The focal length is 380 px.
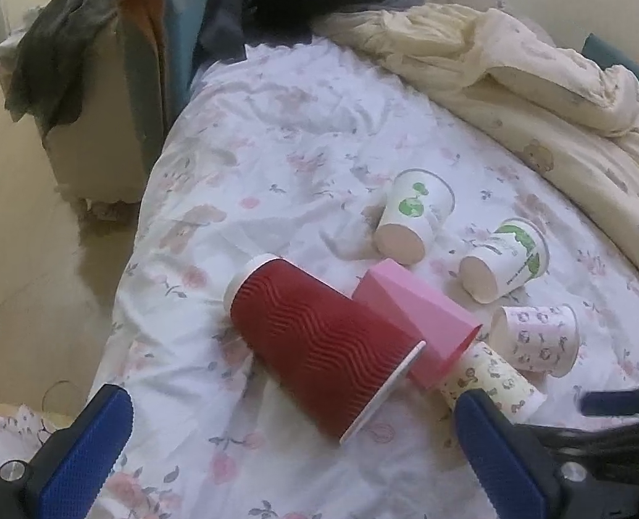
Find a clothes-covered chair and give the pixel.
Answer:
(142, 28)

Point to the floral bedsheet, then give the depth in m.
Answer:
(265,509), 0.200 m

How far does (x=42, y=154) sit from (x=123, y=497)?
144.6cm

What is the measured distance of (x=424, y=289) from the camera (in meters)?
0.286

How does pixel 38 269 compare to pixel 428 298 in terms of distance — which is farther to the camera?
pixel 38 269

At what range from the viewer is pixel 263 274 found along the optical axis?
0.256 metres

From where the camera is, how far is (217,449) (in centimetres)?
21.5

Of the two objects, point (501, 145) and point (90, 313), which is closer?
point (501, 145)

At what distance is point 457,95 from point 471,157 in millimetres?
140

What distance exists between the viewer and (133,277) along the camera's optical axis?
12.22 inches

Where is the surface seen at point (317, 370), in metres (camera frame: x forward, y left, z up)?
(0.219, 0.001, -0.066)

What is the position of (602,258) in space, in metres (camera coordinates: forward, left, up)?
(0.434, -0.406, 0.008)

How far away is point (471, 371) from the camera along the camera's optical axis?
0.253 m

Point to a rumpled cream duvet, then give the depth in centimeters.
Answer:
[537,89], 51.1 centimeters

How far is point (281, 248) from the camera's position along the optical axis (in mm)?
336

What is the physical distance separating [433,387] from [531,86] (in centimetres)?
52.0

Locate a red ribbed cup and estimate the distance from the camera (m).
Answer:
(321, 348), 0.221 m

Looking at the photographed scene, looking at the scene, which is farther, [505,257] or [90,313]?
[90,313]

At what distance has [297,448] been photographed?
0.776 feet

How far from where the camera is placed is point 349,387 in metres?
0.207

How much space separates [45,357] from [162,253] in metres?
0.686
